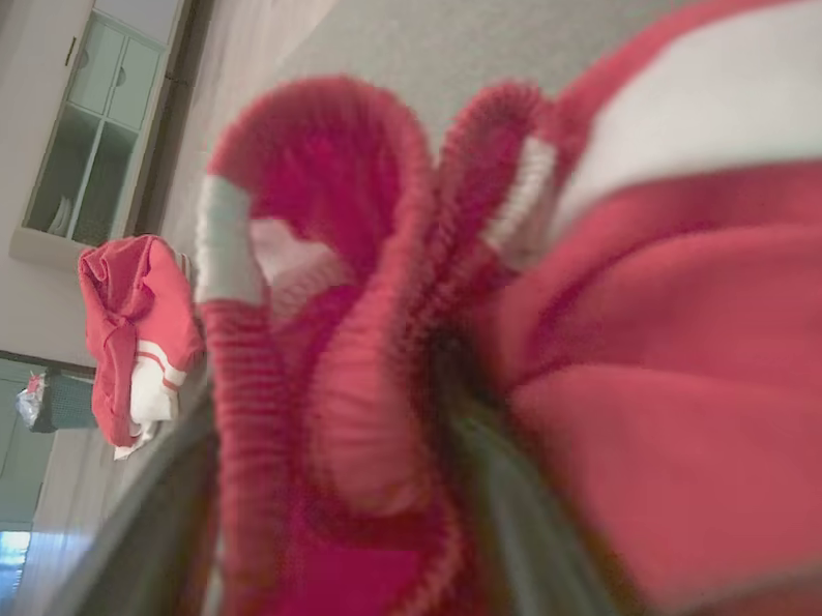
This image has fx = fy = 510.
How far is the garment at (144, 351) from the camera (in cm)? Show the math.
Real size ≈ 14.9 cm
Opposite edges: (133, 239), (153, 429)
Size in pixels = √((153 − 133)² + (429 − 239)²) = 191 px
Distance from the camera = focal length × real size / size in pixels = 510 × 14.9 / 191 = 39.8 cm
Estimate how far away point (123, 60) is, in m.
2.158
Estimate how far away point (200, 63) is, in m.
2.358
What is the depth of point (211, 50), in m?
2.253
